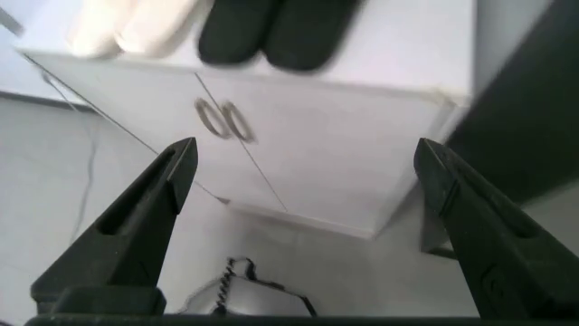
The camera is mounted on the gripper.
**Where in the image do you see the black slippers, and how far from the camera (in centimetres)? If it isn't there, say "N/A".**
(270,26), 39.9 cm

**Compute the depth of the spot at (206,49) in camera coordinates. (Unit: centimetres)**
I'd estimate 38.8 cm.

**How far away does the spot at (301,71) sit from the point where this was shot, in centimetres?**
I'd say 36.6 cm.

